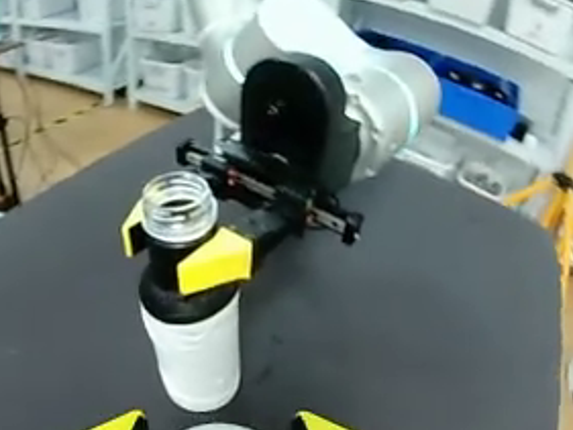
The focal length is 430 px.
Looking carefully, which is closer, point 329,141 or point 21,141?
point 329,141

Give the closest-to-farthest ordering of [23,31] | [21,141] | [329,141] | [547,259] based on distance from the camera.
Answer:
[329,141] → [547,259] → [21,141] → [23,31]

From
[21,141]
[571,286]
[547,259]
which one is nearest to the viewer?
[547,259]

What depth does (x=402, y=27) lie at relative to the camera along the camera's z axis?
6.545 feet

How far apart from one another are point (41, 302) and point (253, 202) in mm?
252

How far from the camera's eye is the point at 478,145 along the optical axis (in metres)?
1.905

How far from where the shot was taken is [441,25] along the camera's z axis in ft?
6.205

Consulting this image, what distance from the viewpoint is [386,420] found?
1.101ft

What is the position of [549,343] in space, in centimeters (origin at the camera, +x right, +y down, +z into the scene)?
(32.9, 14.3, 43.8)

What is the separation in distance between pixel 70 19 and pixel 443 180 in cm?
270.0

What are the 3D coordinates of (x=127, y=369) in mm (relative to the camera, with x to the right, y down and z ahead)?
(-135, 133, 334)

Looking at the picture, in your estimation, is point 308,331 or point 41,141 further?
point 41,141

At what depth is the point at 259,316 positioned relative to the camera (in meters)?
0.412

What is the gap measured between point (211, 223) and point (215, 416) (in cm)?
18.1

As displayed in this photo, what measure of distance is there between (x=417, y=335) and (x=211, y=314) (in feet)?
0.851

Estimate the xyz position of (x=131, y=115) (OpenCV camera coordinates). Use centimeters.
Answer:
(-90.7, -61.8, 241.4)

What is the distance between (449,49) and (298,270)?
190.2 cm

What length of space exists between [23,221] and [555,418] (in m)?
0.662

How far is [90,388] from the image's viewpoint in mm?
311

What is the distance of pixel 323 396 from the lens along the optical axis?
34.9cm

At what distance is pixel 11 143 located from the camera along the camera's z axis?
2019 millimetres

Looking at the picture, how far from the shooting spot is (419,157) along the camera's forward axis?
1.932m

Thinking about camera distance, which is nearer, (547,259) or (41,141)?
(547,259)
